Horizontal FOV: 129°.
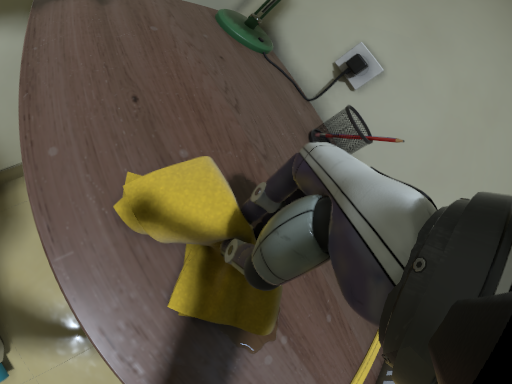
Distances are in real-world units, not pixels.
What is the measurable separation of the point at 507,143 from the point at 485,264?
0.539 meters

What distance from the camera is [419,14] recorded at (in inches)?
11.28

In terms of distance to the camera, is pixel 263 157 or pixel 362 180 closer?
pixel 362 180

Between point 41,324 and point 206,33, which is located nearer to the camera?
point 206,33

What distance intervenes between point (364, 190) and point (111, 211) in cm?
17.5

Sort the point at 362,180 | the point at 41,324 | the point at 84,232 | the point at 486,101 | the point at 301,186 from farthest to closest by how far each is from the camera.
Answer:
the point at 41,324 → the point at 486,101 → the point at 84,232 → the point at 301,186 → the point at 362,180

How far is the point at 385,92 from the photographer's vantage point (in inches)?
16.00

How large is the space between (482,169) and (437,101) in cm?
17.6

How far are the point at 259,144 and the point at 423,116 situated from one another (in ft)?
1.191

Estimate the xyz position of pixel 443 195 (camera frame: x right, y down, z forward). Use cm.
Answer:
(41.4, 0.8, 38.5)

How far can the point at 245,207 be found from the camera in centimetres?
15.8

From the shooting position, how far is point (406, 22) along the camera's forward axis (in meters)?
0.314

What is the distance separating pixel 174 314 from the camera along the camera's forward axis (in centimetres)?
15.6

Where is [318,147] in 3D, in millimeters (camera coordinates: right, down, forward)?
(32, -23, 113)

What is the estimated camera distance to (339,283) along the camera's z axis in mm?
69

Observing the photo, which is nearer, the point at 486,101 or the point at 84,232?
the point at 84,232

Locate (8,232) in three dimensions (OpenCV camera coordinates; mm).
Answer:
(-912, 149, 471)

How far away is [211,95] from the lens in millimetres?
290

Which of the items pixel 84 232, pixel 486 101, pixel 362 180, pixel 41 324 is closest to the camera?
pixel 362 180

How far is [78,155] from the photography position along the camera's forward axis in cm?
15.1

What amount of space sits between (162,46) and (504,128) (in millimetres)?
649

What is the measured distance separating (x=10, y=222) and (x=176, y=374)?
3.032ft

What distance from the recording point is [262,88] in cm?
38.9
